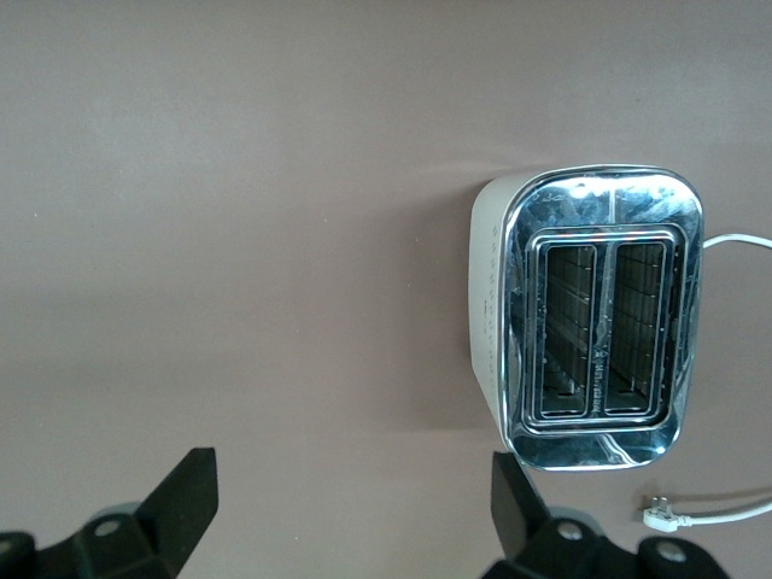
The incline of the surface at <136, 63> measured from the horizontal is 0 deg.
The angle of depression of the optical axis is 77 deg.
